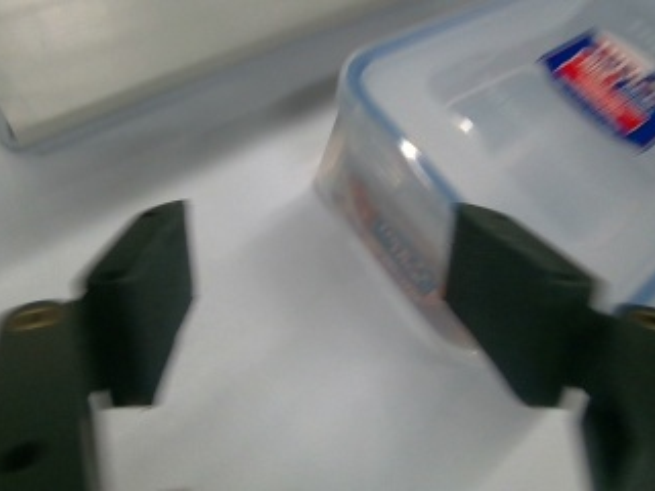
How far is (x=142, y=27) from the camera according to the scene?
21.3cm

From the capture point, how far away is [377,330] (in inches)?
7.40

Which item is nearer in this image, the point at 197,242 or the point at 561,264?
the point at 561,264

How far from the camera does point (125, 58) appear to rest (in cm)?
20.2

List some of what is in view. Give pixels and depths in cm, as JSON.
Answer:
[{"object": "container", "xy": [574, 131], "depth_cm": 16.5}]

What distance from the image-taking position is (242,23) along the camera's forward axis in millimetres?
231

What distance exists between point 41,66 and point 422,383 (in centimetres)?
21.5

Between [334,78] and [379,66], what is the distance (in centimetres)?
9.3

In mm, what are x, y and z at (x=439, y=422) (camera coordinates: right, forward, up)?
(43, 177, -69)

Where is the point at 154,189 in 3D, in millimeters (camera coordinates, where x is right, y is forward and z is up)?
(-76, 189, 25)

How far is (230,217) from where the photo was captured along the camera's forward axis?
0.634ft

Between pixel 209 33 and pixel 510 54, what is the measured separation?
0.14 m

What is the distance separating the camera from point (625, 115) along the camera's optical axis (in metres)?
0.17

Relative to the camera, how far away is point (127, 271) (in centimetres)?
7.4

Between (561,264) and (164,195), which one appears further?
(164,195)

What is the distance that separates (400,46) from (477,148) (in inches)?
1.93

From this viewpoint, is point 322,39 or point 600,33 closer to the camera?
point 600,33

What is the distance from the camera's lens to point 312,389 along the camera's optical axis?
0.556 ft
